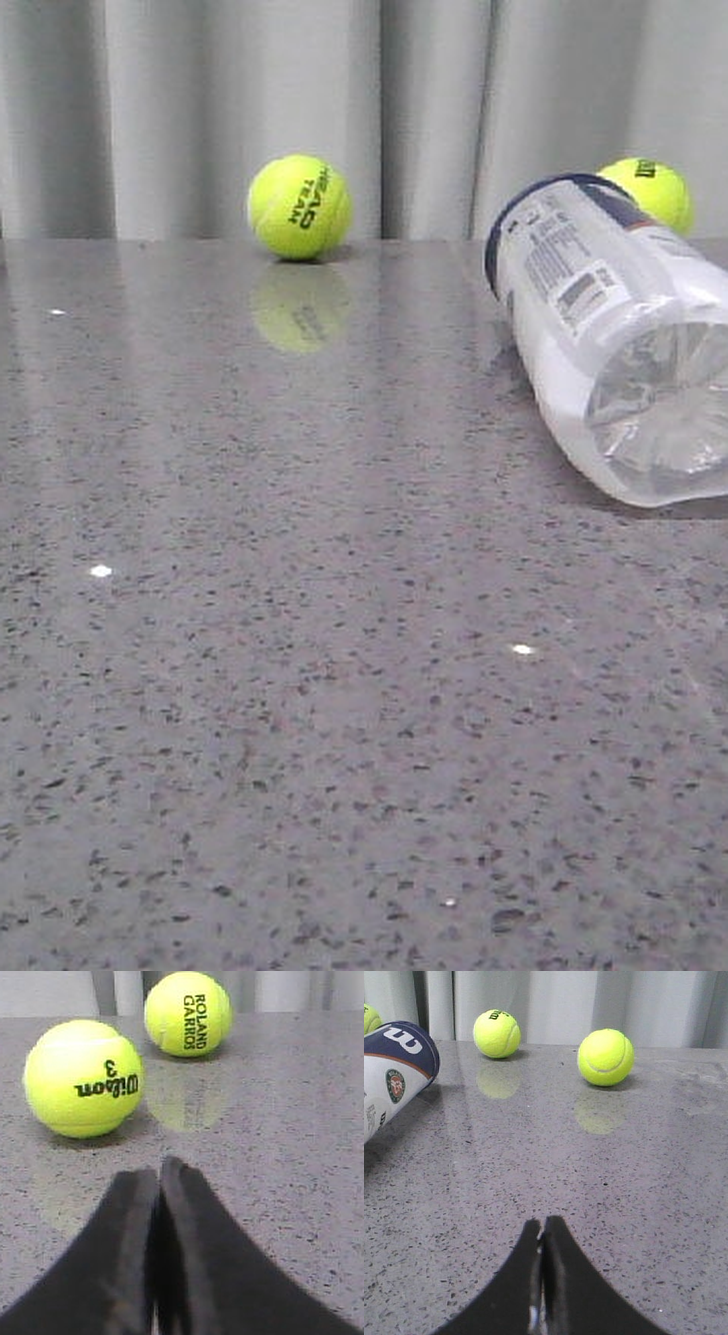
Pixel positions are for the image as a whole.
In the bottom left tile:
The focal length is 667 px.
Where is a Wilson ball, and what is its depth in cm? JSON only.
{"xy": [82, 1078], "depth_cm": 36.2}
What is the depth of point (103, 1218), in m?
0.099
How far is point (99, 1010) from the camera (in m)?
0.681
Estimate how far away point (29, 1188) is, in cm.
34.0
